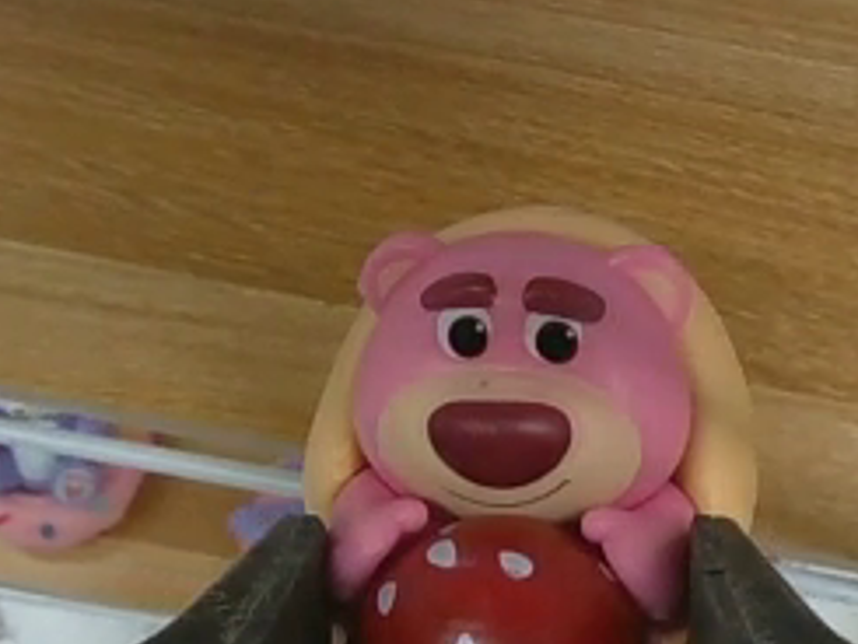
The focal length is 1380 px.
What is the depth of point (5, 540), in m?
0.429
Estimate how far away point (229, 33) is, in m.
0.211
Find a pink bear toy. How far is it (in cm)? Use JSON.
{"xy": [523, 383], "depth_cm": 14.0}
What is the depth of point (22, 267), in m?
0.199
